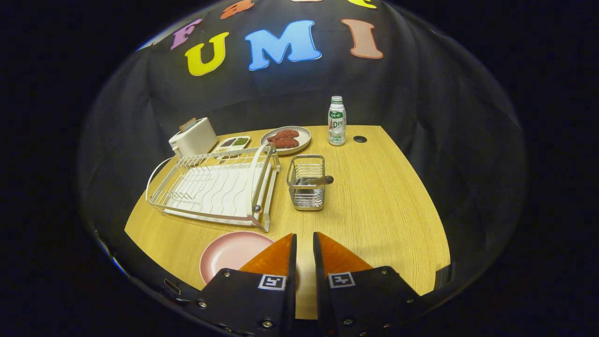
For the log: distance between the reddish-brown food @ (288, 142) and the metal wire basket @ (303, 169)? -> 207mm.
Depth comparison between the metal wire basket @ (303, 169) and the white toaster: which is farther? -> The white toaster.
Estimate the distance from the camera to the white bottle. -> 449mm.
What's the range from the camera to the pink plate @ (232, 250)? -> 228mm.
